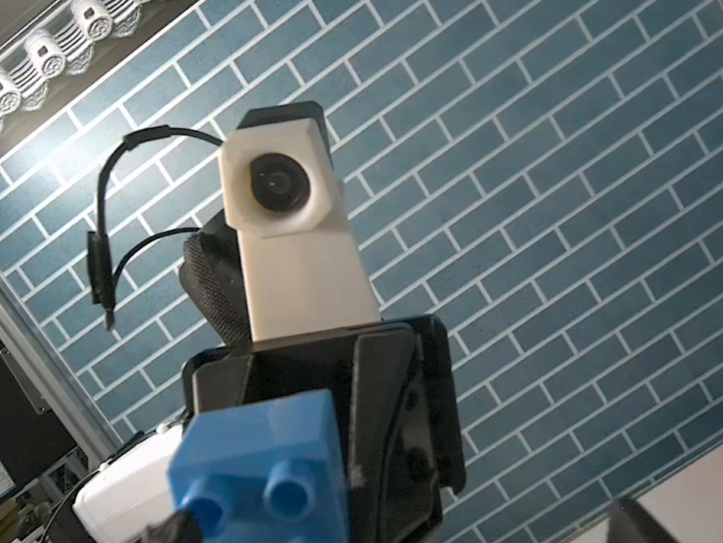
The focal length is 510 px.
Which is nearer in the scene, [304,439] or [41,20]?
[304,439]

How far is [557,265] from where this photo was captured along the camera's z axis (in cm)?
71.1

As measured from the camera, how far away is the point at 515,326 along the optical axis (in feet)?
2.40

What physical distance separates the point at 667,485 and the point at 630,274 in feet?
0.85

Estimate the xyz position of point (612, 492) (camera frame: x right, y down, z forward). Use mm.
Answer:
(369, 299, 762)

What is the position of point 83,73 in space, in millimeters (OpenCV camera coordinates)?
(-383, -258, 723)

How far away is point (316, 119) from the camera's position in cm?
18.3

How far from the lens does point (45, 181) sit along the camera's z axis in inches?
29.78

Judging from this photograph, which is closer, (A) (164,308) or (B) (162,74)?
(B) (162,74)

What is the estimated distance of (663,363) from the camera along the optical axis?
72.3 cm

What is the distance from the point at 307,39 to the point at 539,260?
0.43 metres

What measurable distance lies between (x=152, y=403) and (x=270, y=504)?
0.78 m

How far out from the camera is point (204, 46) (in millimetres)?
700

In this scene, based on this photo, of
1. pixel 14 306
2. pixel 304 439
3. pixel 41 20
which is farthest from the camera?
pixel 14 306

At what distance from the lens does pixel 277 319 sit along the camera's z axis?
0.626 ft

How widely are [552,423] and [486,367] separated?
0.12 metres

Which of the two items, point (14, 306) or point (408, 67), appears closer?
point (408, 67)

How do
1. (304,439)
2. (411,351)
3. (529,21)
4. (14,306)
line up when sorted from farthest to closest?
(14,306) → (529,21) → (411,351) → (304,439)

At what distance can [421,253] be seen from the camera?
724 millimetres

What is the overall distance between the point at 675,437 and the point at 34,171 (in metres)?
0.98

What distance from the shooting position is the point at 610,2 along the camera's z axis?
64.3cm

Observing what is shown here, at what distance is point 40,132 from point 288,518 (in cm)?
80.9

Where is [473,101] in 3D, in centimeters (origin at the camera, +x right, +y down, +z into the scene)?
(15.3, -21.6, 68.1)
